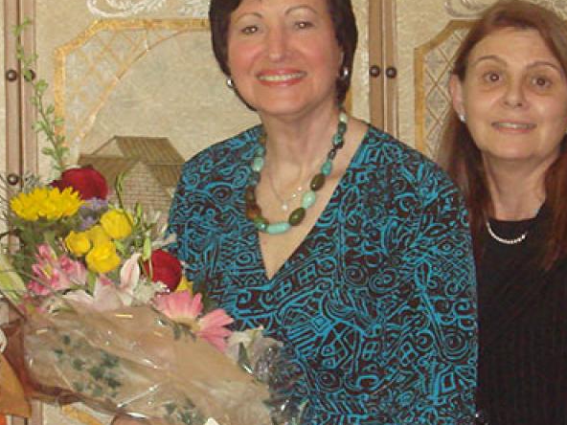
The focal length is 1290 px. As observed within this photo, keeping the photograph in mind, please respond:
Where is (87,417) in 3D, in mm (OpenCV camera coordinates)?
(-440, 462, 2878)

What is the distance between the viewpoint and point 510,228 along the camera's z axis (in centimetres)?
233

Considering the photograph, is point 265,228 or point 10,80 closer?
point 265,228

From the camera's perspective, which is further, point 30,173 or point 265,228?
point 30,173

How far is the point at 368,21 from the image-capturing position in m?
3.01

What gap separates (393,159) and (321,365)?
1.20 ft

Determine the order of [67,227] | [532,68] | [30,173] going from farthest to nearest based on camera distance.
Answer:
[30,173]
[532,68]
[67,227]

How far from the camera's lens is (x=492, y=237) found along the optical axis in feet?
7.68

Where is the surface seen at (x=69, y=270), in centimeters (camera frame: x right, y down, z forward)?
(-32, 9, 190)

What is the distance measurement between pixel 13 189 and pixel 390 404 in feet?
3.82

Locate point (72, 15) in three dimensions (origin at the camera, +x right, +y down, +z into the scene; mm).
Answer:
(-474, -443, 2865)

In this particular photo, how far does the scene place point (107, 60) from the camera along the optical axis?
2.88 m

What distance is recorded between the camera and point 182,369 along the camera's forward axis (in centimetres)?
191

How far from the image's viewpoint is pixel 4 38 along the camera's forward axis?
2.83 m

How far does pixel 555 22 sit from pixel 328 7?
43 centimetres

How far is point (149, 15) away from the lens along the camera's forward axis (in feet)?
9.54

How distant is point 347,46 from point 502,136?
1.04 feet

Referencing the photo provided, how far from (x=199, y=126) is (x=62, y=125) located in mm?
316

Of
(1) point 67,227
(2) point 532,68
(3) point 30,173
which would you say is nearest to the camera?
(1) point 67,227

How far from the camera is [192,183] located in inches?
91.7

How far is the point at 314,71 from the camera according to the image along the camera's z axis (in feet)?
7.08

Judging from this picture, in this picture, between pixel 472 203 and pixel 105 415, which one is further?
pixel 105 415

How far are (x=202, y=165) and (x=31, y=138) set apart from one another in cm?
65
